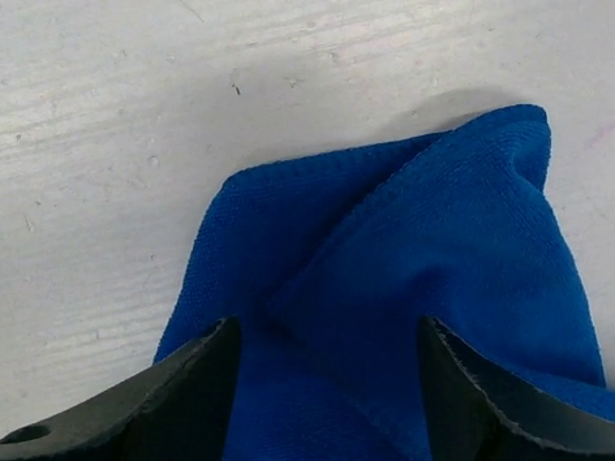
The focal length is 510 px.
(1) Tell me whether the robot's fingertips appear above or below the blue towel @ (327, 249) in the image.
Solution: below
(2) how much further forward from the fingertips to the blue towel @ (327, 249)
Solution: 2 centimetres
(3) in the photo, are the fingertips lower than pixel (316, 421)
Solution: no
